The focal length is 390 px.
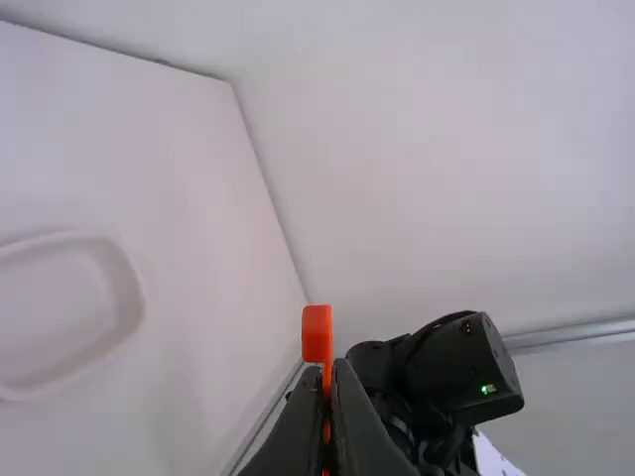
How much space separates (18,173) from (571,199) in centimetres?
90.3

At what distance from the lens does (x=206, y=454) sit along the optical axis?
0.569 metres

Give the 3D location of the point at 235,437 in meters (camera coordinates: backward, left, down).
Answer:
(-0.635, 0.149, 0.324)

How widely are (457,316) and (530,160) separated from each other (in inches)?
25.46

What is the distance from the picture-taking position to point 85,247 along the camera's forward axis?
45.7cm

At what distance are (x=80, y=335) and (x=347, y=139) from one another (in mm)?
652

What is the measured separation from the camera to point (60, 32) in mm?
527

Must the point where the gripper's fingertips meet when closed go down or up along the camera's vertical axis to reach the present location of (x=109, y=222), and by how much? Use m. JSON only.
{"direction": "up", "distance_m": 0.060}

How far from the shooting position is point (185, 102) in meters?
0.752

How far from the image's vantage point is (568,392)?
834 millimetres

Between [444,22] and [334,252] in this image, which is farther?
[334,252]

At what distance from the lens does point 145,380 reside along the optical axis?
50.5 centimetres

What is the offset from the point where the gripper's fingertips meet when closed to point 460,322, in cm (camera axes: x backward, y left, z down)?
(-15.9, -8.8, 1.9)

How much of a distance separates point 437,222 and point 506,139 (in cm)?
22.1

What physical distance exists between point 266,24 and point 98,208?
48.0cm

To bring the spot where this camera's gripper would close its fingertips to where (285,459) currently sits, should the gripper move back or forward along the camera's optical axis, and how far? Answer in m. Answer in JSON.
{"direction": "back", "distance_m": 0.040}

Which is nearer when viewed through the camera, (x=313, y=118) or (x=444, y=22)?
(x=444, y=22)

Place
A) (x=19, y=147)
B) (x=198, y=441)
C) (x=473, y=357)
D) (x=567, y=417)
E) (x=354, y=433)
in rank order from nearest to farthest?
(x=354, y=433), (x=473, y=357), (x=19, y=147), (x=198, y=441), (x=567, y=417)

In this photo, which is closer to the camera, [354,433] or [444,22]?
[354,433]

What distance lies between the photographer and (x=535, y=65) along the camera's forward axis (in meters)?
0.735

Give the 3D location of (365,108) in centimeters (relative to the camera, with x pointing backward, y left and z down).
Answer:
(-85.6, -8.7, -29.5)

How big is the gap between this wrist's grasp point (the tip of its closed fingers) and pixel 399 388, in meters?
0.193

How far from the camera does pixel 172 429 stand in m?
0.523

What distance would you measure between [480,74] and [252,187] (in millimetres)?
544

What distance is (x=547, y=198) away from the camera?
78.6cm

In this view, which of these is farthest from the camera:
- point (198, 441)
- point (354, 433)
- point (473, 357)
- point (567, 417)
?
point (567, 417)

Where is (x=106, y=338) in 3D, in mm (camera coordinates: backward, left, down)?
(-462, 264, 116)
